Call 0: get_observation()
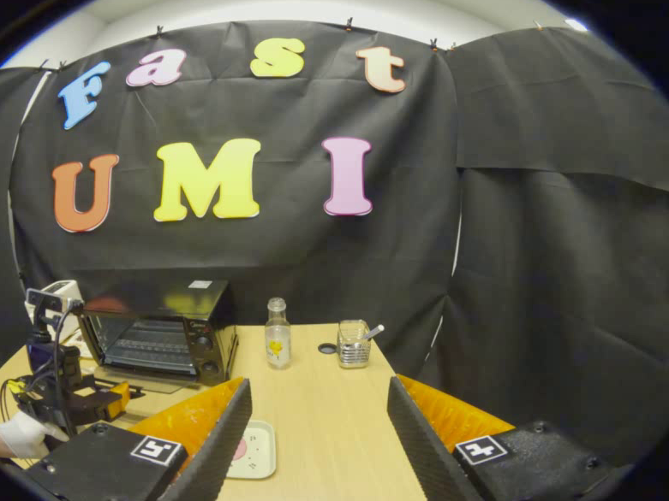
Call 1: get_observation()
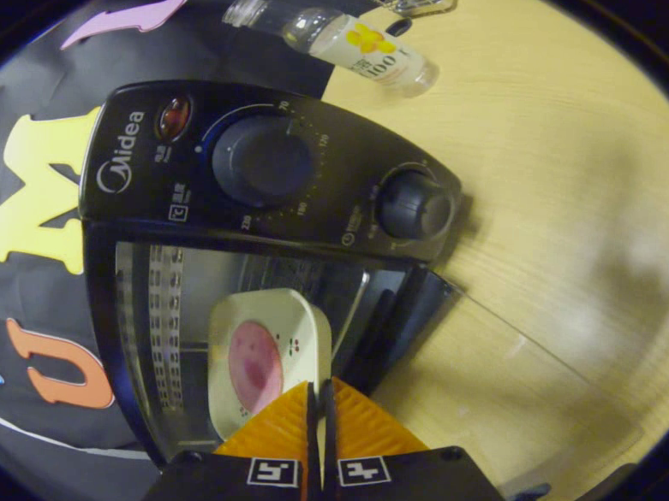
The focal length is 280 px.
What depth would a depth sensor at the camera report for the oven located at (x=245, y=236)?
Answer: approximately 4.0 inches
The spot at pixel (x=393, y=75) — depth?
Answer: approximately 7.7 inches
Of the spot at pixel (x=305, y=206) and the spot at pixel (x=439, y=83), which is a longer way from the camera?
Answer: the spot at pixel (x=439, y=83)
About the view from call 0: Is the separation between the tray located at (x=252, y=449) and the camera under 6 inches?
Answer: nope
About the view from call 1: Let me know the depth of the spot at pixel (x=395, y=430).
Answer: approximately 3.3 inches
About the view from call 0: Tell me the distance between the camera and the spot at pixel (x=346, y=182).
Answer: approximately 35.5 inches
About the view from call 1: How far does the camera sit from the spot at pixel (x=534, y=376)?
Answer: approximately 4.1 inches
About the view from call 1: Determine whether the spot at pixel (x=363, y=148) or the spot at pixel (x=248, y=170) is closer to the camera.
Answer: the spot at pixel (x=248, y=170)
